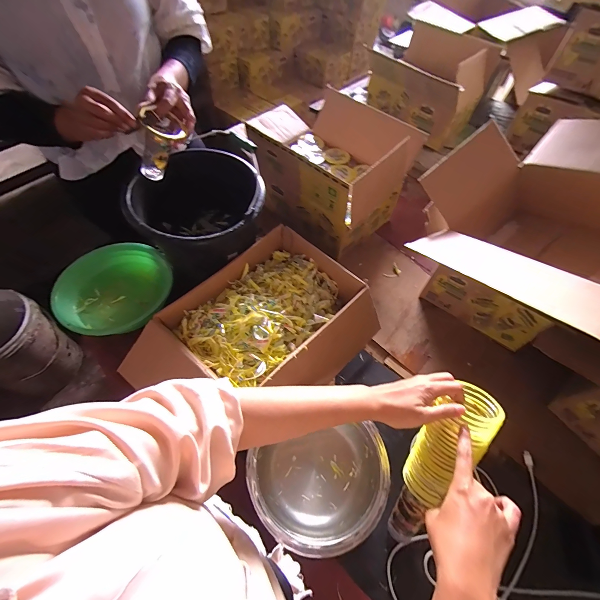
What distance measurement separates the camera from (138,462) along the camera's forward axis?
0.209 m

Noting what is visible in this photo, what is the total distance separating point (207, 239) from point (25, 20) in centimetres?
47.0

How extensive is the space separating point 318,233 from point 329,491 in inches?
22.99

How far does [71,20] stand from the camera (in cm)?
50.6

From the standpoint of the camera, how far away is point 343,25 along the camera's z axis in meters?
1.635

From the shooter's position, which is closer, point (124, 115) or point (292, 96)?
point (124, 115)

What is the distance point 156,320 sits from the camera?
548 mm

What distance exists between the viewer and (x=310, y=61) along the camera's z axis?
1695 mm

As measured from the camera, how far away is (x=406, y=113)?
1062 mm

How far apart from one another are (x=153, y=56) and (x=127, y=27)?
0.064 metres

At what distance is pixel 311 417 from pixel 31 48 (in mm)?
815

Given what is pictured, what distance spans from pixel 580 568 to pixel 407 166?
84.2 centimetres

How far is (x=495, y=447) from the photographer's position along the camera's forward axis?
57.9cm

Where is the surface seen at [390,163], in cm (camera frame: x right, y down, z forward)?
(20.8, -31.4, 68.9)

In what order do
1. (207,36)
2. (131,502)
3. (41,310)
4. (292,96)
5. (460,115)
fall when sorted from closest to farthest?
(131,502) < (207,36) < (460,115) < (41,310) < (292,96)

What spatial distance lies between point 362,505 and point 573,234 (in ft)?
2.182

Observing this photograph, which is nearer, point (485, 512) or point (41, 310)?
point (485, 512)

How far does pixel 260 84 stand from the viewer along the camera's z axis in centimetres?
163.1

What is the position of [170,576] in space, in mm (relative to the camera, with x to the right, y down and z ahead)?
(-82, 175, 190)

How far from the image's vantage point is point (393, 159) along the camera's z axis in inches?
27.32

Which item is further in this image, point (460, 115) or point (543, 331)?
point (460, 115)

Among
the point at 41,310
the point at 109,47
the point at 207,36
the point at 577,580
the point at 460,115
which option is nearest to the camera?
the point at 577,580

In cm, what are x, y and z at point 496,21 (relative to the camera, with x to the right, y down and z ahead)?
(73.5, -104.4, 112.4)
